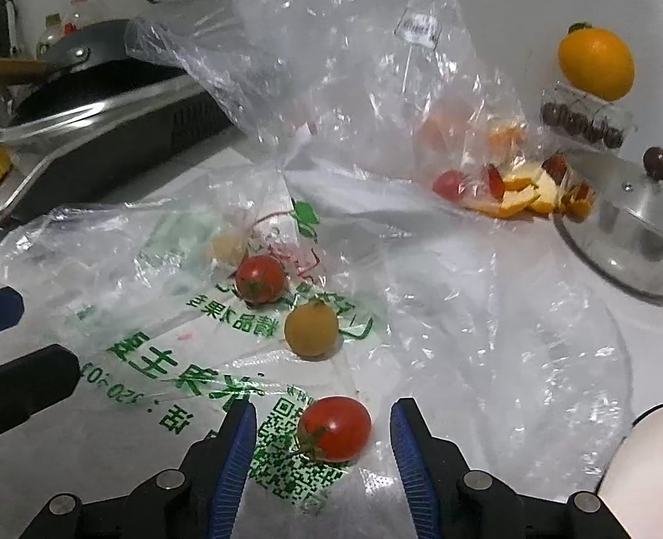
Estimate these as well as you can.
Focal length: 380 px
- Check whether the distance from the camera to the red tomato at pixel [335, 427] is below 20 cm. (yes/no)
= Yes
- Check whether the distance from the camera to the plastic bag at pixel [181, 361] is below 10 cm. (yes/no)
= No
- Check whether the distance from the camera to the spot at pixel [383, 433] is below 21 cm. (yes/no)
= Yes
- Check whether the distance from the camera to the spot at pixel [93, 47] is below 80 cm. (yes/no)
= Yes
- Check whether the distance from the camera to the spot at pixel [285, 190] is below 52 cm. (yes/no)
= Yes
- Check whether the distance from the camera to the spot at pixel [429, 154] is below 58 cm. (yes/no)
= Yes
